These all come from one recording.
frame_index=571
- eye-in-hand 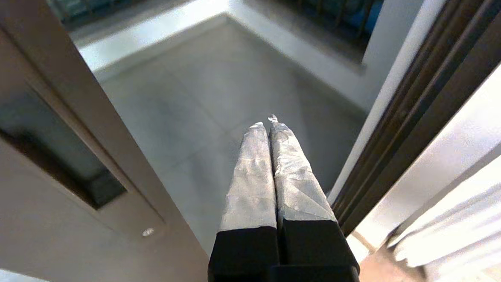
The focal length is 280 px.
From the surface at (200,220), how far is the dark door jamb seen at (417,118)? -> Approximately 0.93 meters
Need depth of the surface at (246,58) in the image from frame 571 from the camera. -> Approximately 1.83 meters
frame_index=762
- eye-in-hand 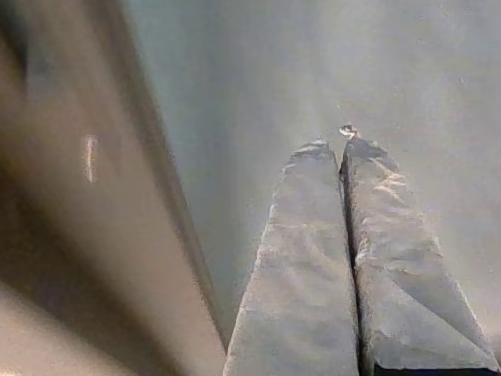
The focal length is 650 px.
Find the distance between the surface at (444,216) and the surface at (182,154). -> Approximately 0.56 meters
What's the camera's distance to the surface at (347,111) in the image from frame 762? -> Approximately 1.41 meters
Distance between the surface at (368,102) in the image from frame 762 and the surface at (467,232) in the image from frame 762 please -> Approximately 0.35 meters
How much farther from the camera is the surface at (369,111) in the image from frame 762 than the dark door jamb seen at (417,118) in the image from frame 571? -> 0.83 meters
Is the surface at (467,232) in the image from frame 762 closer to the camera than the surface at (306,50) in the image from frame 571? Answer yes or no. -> Yes
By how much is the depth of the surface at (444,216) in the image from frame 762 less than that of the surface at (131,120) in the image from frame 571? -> 0.24 meters
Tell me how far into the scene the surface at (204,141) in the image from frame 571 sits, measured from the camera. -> Approximately 1.46 meters
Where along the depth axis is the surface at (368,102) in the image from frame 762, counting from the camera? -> Approximately 1.42 meters
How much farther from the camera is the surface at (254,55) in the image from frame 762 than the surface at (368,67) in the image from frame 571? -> 0.22 meters
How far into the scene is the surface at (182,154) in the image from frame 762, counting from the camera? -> Approximately 1.39 meters
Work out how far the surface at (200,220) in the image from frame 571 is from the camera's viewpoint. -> Approximately 1.21 meters
